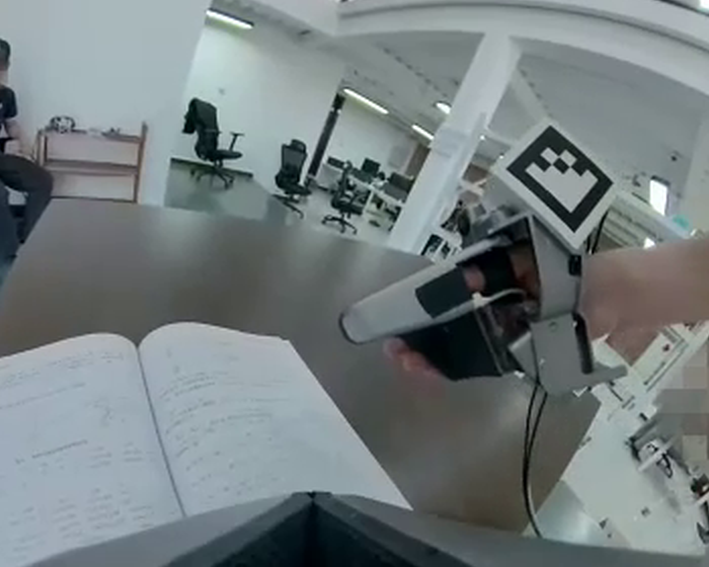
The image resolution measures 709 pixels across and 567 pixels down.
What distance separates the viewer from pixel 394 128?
6.761m

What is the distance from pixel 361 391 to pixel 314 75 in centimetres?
645.3

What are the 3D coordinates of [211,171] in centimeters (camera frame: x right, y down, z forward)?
(-228.4, -194.4, 472.0)

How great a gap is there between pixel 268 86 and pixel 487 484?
620.2 centimetres

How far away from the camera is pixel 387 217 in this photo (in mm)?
6734

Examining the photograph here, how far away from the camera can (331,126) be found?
6.205 metres

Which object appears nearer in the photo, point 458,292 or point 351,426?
point 458,292

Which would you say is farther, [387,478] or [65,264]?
[65,264]

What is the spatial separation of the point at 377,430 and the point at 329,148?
680.3 cm

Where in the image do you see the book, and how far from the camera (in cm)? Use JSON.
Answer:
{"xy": [116, 442], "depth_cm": 15.8}

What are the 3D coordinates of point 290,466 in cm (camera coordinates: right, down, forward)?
(-4.8, 14.4, 20.8)

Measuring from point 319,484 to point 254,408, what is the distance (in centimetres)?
8.9

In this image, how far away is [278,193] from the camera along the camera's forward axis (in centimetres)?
571.6

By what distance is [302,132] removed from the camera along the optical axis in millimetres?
5802

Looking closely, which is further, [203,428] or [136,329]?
[136,329]

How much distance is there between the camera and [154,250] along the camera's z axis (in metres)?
0.445

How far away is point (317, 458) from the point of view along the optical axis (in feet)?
0.756

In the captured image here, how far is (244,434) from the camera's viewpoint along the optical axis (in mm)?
214
